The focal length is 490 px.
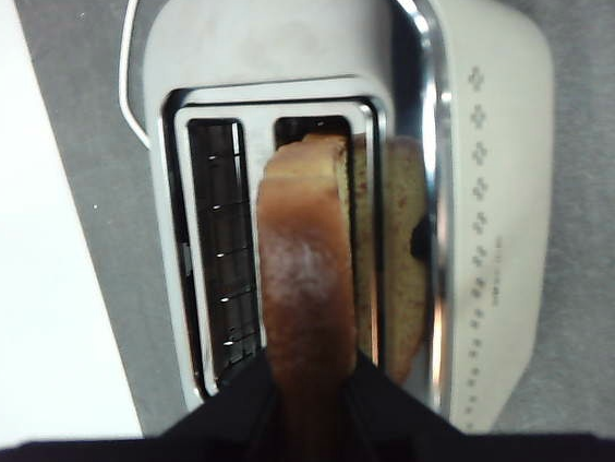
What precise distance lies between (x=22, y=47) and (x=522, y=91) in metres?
0.606

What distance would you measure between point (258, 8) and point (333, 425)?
15.3 cm

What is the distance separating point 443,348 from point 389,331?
2.0 centimetres

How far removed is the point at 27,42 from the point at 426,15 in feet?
2.003

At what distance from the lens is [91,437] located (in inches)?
25.44

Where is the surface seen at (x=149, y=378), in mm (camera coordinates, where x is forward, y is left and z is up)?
(671, 213, -200)

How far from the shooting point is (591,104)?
0.932 ft

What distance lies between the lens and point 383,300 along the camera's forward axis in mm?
183

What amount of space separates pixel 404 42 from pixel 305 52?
0.121 feet

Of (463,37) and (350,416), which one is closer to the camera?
(350,416)

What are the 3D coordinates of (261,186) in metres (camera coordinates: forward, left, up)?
(0.090, 0.008, 0.008)

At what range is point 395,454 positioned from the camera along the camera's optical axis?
0.068 m

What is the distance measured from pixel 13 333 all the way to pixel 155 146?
0.471 m

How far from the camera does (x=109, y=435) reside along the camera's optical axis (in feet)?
2.177

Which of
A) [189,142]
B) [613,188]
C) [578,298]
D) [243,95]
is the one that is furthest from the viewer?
[578,298]

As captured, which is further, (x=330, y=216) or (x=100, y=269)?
(x=100, y=269)

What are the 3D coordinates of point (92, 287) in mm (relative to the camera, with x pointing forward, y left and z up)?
(654, 283, -75)

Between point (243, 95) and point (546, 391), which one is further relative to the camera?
point (546, 391)

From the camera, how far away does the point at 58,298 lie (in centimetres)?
62.4

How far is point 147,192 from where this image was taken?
1.796 feet

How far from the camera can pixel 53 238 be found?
624 mm

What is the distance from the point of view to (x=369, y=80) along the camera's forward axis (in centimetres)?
16.7

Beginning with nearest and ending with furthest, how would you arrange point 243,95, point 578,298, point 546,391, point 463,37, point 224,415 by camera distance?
point 224,415 < point 463,37 < point 243,95 < point 578,298 < point 546,391
